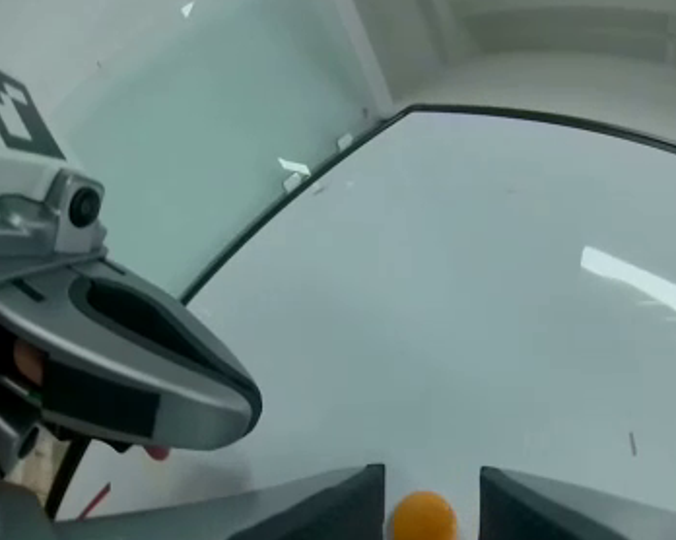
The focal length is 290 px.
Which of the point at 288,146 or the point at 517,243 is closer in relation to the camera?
the point at 517,243

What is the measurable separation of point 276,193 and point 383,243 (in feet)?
4.074

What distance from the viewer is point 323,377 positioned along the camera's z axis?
198 mm

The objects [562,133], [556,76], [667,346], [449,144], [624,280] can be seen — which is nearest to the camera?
[667,346]

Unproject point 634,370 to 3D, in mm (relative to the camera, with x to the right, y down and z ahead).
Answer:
(141, 44, 89)

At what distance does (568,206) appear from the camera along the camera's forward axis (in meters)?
0.173

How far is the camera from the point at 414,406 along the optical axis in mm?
148

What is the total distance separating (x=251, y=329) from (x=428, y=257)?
17.7 cm

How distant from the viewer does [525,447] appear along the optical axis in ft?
0.331

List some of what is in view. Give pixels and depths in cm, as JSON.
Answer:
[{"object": "magnet", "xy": [422, 529], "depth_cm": 10.1}]

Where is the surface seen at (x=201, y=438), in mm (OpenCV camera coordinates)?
(-55, 60, 101)

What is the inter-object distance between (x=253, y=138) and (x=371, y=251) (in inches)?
48.91

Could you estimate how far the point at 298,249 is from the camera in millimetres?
327

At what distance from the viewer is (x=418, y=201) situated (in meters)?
0.269

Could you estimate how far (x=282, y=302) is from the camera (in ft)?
0.920

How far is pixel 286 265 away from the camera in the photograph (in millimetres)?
320

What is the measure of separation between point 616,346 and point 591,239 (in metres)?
0.080

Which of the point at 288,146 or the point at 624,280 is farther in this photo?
the point at 288,146
